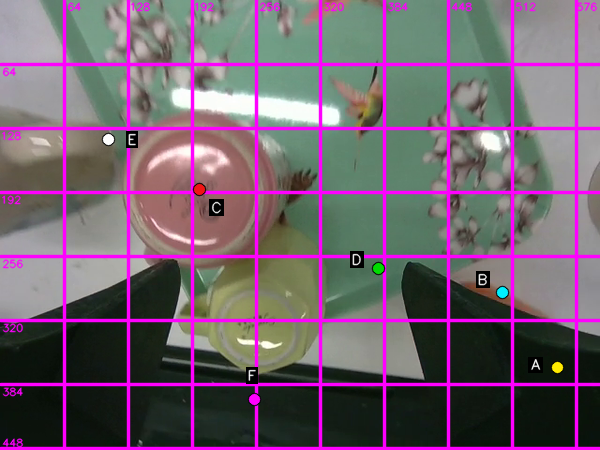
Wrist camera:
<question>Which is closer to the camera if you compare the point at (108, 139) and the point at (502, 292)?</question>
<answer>the point at (108, 139)</answer>
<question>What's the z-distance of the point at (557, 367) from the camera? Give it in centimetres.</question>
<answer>about 6 cm</answer>
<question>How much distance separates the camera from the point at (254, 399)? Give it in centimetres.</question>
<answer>about 34 cm</answer>
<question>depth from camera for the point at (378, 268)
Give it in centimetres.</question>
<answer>about 32 cm</answer>
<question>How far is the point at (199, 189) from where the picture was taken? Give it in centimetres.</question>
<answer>about 20 cm</answer>
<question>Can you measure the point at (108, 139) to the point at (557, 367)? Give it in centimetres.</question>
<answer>about 24 cm</answer>
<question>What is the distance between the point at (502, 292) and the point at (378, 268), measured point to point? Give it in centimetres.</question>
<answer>about 11 cm</answer>
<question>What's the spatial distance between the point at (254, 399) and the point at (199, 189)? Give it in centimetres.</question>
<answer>about 23 cm</answer>
